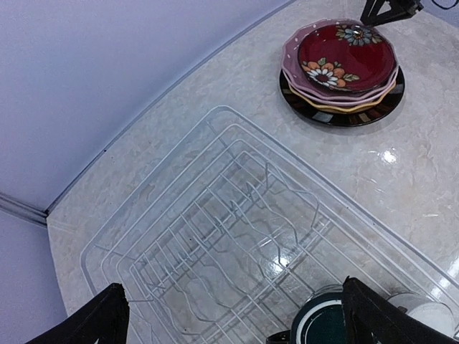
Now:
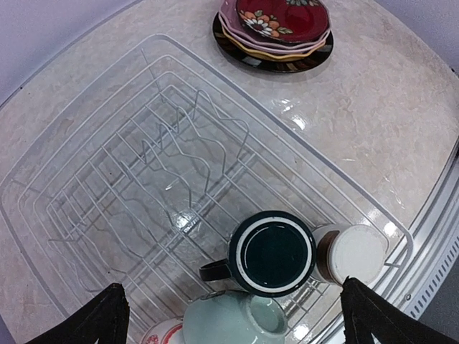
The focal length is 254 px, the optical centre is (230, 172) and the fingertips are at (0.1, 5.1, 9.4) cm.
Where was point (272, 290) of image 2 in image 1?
out of view
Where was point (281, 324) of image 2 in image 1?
out of view
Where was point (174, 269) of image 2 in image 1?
[247, 333]
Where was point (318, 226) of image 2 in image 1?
[393, 295]
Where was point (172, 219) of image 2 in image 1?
[248, 285]
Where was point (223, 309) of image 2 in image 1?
out of view
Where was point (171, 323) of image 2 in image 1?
out of view
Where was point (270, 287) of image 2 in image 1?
out of view
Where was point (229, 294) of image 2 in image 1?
out of view
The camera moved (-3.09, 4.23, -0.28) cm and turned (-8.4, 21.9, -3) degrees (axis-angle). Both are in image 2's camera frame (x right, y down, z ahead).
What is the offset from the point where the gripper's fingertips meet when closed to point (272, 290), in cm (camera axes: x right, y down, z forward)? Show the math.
Same point in image 1: out of view, so can't triangulate
Depth ~ 20.5 cm
Right of the camera ~ 3.7 cm
Down from the camera ~ 10.4 cm
Offset = (right, down, depth) - fingertips = (3.7, 10.4, 20.5) - (0.1, 5.1, 9.4) = (3.6, 5.3, 11.1) cm
Between the fingers? no
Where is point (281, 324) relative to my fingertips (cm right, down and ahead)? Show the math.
Same point in image 1: out of view, so can't triangulate
Depth ~ 21.2 cm
Right of the camera ~ 4.9 cm
Down from the camera ~ 14.7 cm
Offset = (right, down, depth) - fingertips = (4.9, 14.7, 21.2) - (0.1, 5.1, 9.4) = (4.8, 9.6, 11.8) cm
Between the fingers? no
